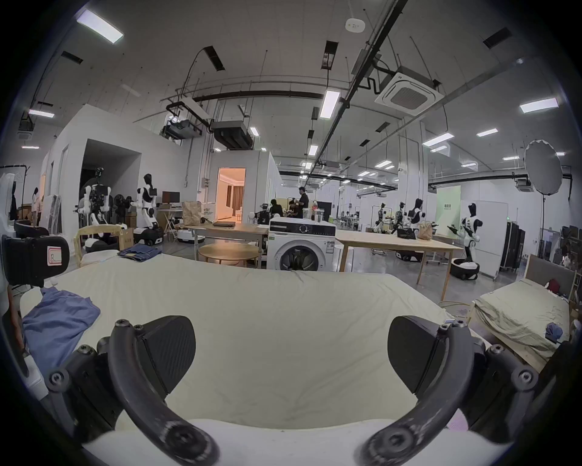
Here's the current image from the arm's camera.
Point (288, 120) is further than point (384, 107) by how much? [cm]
214
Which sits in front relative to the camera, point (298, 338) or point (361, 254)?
point (298, 338)
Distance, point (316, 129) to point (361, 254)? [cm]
654
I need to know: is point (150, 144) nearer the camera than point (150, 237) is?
Nope
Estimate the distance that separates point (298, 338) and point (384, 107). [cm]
736
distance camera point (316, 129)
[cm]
743
